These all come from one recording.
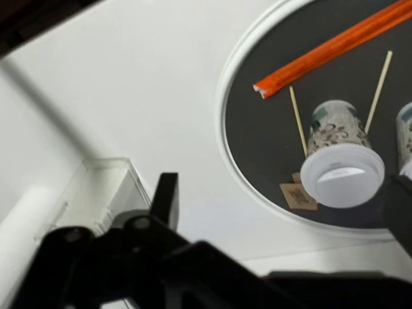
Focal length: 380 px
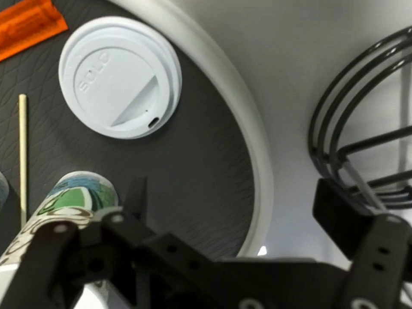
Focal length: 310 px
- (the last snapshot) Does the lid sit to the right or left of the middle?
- Left.
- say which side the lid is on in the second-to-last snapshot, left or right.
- Right.
